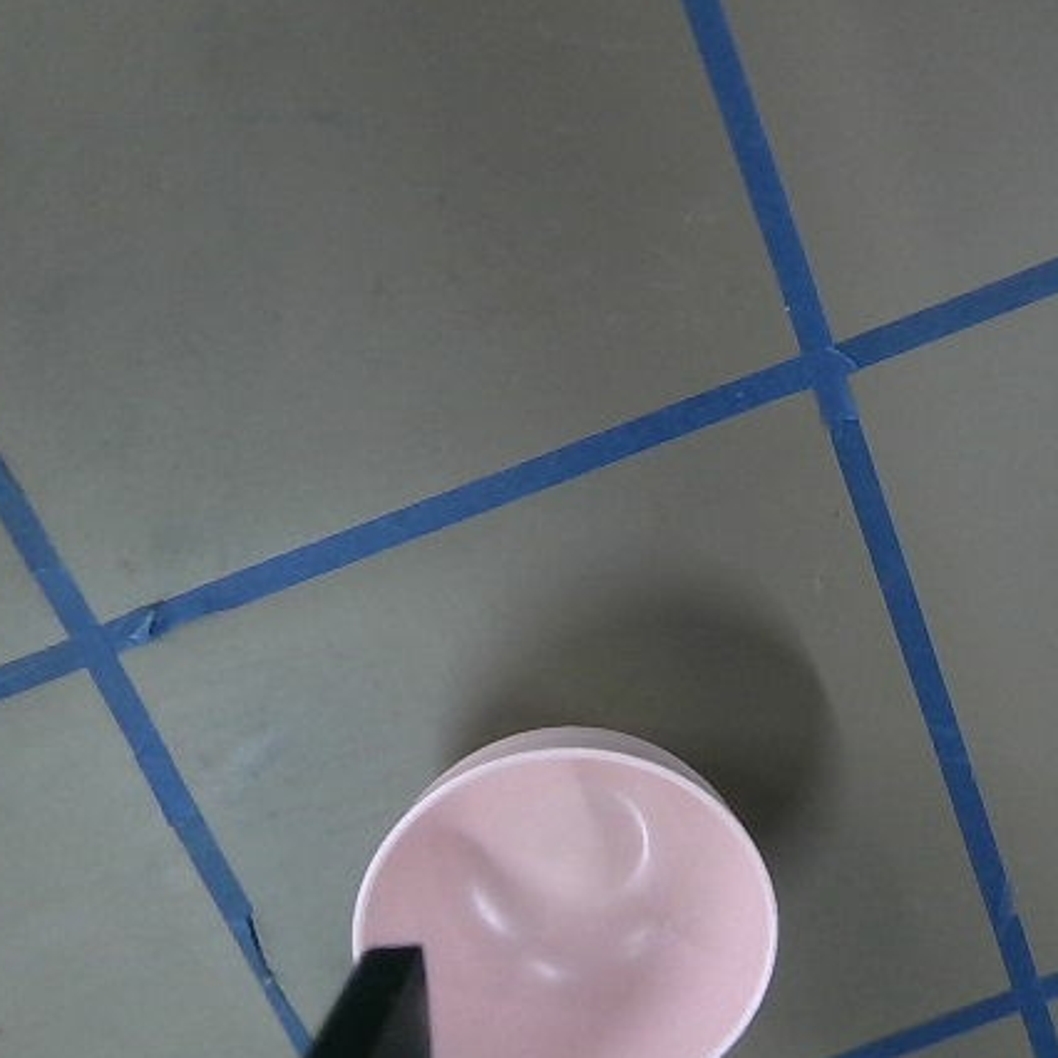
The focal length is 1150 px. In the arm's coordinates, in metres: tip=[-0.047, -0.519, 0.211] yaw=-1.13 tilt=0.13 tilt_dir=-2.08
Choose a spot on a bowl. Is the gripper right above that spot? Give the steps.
Bowl: at (584, 895)
Spot straight below the gripper: (680, 605)
Gap right in the picture: about -0.034 m
Gap up in the picture: about -0.098 m
Picture right, in the arm's axes = (cos(yaw), sin(yaw)) = (cos(-1.13), sin(-1.13)) = (0.427, -0.904)
Picture up, in the arm's axes = (-sin(yaw), cos(yaw)) = (0.904, 0.427)
Move = gap right * picture right + gap up * picture up = -0.034 * (0.427, -0.904) + (-0.098) * (0.904, 0.427) = (-0.103, -0.011) m
Target = tip + move = (-0.047, -0.519) + (-0.103, -0.011) = (-0.150, -0.530) m
Distance to move = sqrt((-0.103)^2 + (-0.011)^2) = 0.104 m
Lined up (within 0.02 m)? 0.104 >= 0.02, so no
